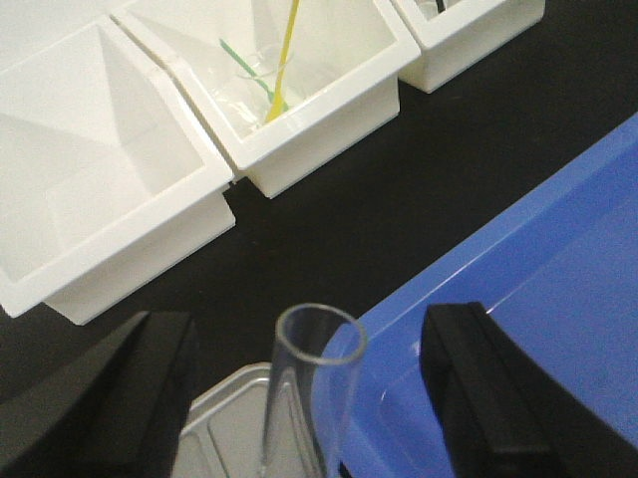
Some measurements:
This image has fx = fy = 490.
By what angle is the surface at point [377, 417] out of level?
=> 54 degrees
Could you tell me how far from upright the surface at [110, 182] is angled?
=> 88 degrees
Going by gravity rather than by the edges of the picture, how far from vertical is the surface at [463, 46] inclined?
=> 11 degrees
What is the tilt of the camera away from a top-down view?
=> 45 degrees
